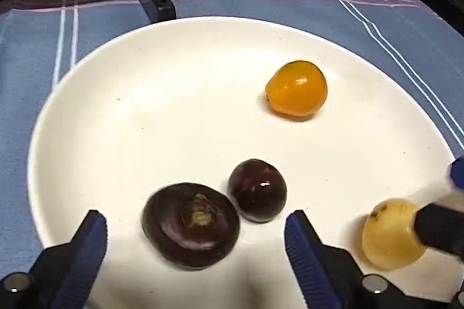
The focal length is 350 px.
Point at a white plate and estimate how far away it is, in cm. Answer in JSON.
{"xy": [137, 106], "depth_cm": 22.1}
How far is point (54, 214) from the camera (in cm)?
13.8
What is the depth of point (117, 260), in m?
0.14
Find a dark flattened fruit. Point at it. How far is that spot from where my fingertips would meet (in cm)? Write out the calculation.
Where the fingertips would meet: at (193, 216), depth ≈ 13.1 cm
Dark flattened fruit: at (191, 232), depth ≈ 14.1 cm
Ahead = object depth − fingertip depth = 14.1 − 13.1 = 1.0 cm
Right of the fingertips ≈ -0.1 cm
Down from the fingertips ≈ 1.0 cm
Total distance = √(ahead² + right² + down²) = √(1.0² + (-0.1)² + 1.0²) = 1.4 cm
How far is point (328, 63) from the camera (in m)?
0.26
